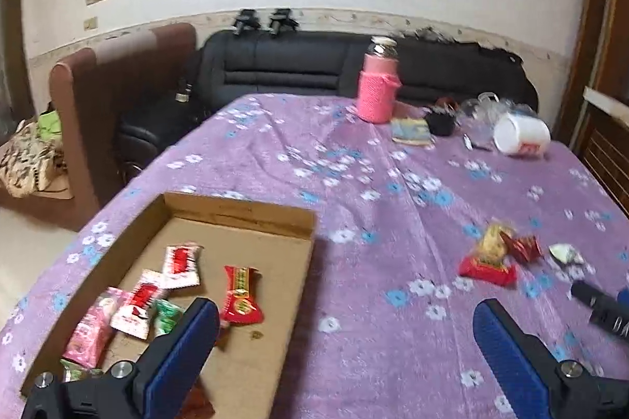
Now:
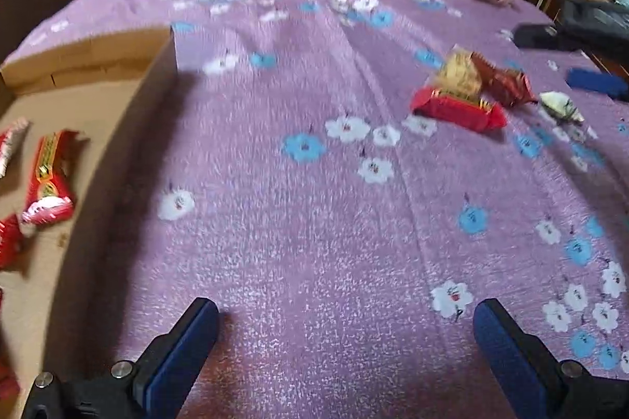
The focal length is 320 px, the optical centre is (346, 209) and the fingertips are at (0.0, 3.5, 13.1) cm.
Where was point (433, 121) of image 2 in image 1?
[471, 280]
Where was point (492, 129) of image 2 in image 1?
[508, 283]
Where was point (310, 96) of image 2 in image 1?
[399, 264]
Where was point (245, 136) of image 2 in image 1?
[364, 289]
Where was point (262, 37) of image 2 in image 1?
[365, 214]
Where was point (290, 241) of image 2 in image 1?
[391, 347]
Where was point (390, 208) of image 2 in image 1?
[442, 333]
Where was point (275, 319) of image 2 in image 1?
[384, 383]
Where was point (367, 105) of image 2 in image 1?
[433, 271]
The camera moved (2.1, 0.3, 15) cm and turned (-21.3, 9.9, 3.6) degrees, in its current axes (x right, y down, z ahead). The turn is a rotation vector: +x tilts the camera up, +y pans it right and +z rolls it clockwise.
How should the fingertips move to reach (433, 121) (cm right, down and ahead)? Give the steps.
Match in image 1: (471, 280)
Lens distortion: too large to triangulate
Depth ≈ 20.8 cm
Right of the camera ≈ 5.9 cm
Down from the camera ≈ -6.0 cm
Offset = (right, down, depth) - fingertips = (5.9, -6.0, 20.8) - (0.0, 3.5, 13.1) = (5.9, -9.5, 7.7) cm
Between the fingers? no
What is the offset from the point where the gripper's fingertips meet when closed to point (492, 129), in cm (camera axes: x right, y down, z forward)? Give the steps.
Match in image 1: (508, 283)
Lens distortion: too large to triangulate
Depth ≈ 21.7 cm
Right of the camera ≈ 10.9 cm
Down from the camera ≈ -6.1 cm
Offset = (right, down, depth) - fingertips = (10.9, -6.1, 21.7) - (0.0, 3.5, 13.1) = (10.9, -9.6, 8.6) cm
Between the fingers? no
